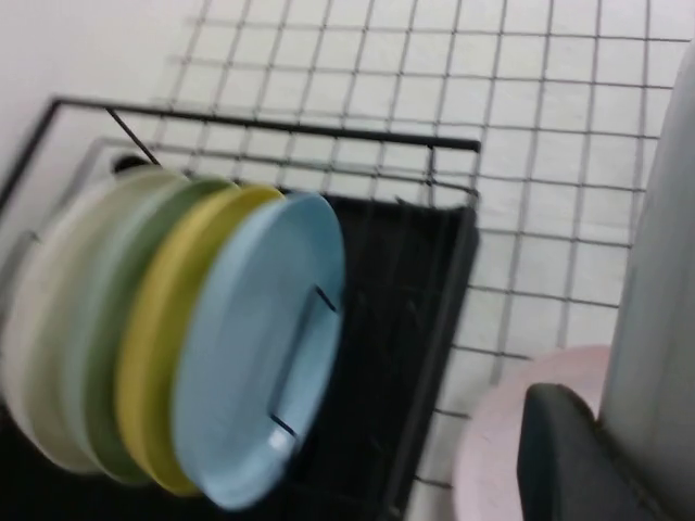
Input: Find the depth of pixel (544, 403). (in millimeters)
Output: Estimated at 104 mm.
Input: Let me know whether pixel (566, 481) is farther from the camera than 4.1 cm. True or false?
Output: True
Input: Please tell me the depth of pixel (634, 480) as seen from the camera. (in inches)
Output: Roughly 3.2 in.
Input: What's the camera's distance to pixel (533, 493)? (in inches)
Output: Maybe 4.1 in.
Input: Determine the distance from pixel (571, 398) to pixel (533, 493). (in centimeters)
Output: Best guess: 1.6 cm.
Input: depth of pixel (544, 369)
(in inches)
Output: Approximately 18.0 in.
